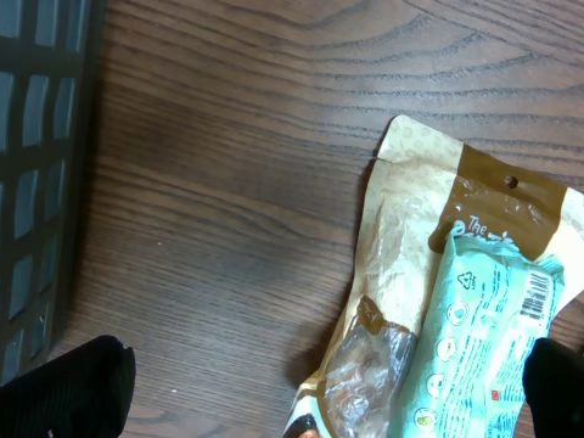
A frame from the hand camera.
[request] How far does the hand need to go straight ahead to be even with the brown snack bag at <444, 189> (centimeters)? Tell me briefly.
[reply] About 13.0 centimeters along the axis.
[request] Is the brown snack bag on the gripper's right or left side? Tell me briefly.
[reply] Right, that's it.
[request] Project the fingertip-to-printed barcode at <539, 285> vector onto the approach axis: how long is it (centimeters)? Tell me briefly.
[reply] Roughly 10.7 centimeters ahead of the tips.
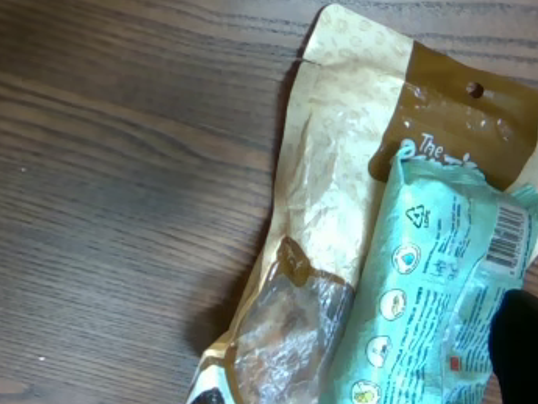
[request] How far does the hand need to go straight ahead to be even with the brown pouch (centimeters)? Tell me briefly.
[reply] About 12.8 centimeters along the axis.
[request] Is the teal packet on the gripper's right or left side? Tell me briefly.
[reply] Right, that's it.
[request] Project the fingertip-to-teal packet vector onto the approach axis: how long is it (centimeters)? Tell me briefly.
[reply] Roughly 9.7 centimeters ahead of the tips.
